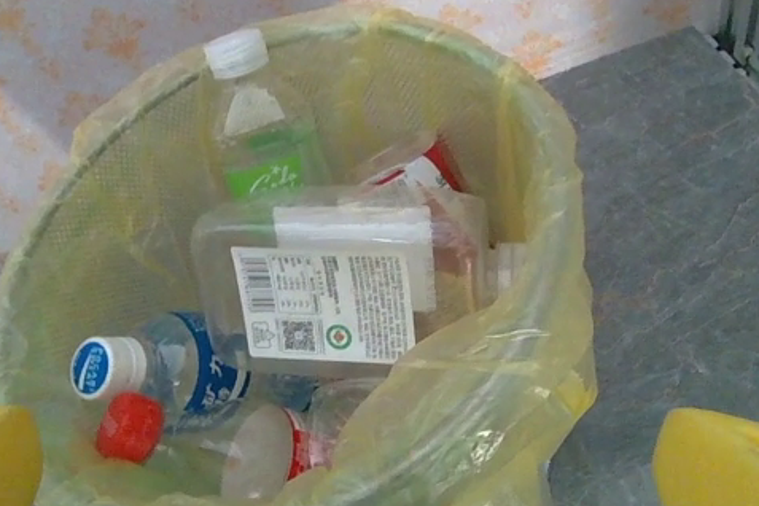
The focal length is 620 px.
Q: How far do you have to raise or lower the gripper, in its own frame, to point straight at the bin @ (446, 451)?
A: Down: 0.076 meters
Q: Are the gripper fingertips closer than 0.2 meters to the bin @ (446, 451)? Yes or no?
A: Yes
